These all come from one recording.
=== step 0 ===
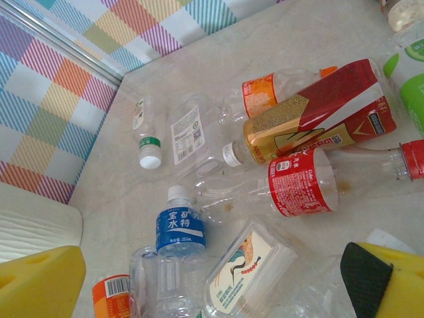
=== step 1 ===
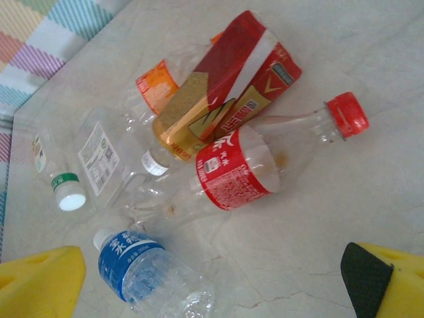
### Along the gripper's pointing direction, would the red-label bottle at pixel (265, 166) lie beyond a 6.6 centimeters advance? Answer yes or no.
yes

